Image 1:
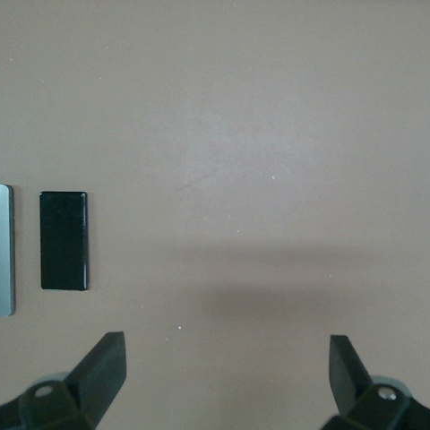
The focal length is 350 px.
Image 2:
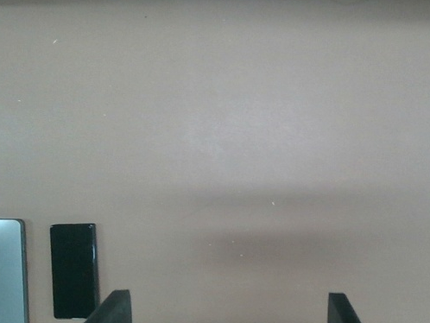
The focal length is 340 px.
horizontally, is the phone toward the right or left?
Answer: Left.
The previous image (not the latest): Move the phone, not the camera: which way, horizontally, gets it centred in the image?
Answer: Right.
